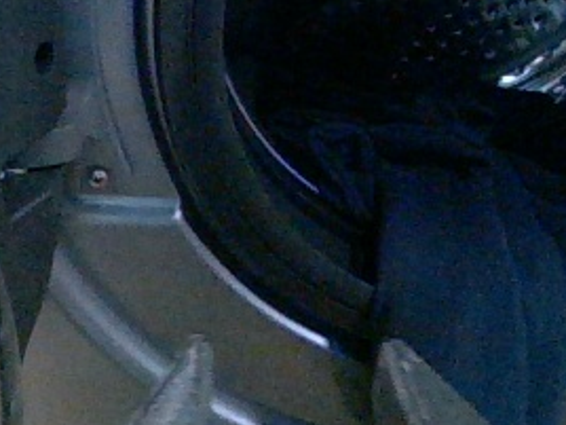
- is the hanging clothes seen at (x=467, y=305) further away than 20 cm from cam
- yes
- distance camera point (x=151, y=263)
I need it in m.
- 0.399 m.
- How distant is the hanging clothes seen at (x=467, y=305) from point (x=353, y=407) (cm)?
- approx 8.4 cm
